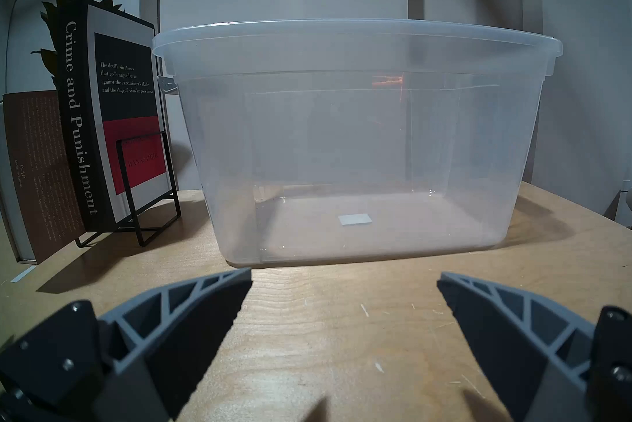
[request] Does a 300 mm opening suffice to grasp the storage box across its width? Return a boolean.
[reply] True
